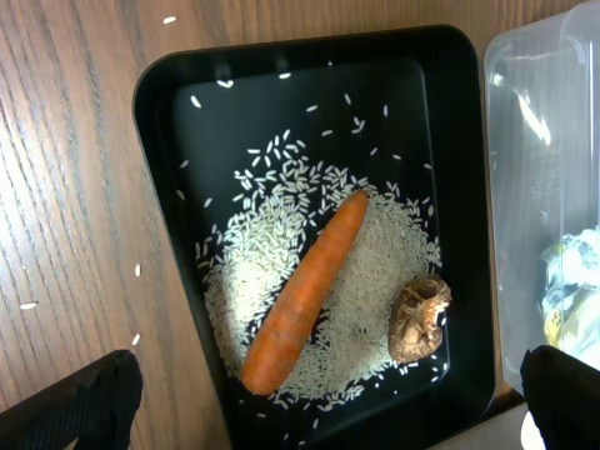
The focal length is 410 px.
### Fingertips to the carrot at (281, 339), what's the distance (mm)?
Approx. 142 millimeters

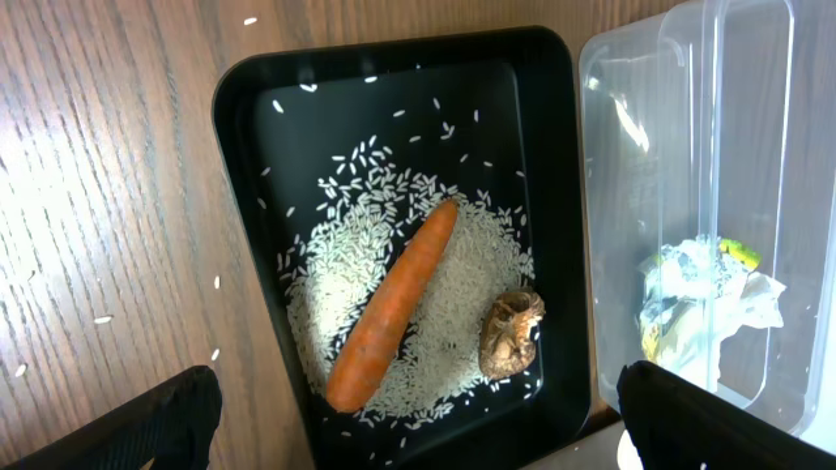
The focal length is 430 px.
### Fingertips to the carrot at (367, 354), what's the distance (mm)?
Approx. 142 millimeters

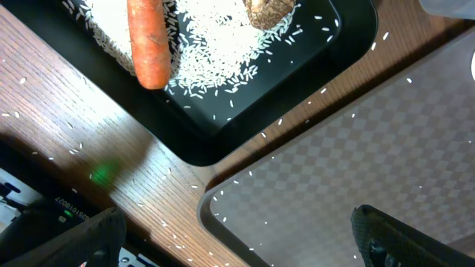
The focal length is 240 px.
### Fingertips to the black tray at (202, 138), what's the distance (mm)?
Approx. 154 millimeters

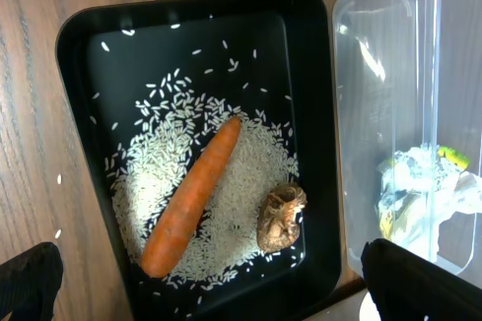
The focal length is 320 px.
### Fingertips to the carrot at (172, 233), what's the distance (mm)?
Approx. 142 millimeters

